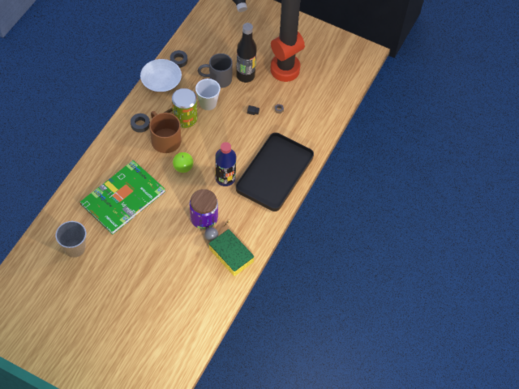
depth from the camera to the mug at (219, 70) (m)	2.97
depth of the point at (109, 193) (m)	2.71
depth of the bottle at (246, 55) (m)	2.84
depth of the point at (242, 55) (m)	2.84
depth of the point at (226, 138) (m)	2.84
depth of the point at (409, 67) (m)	3.96
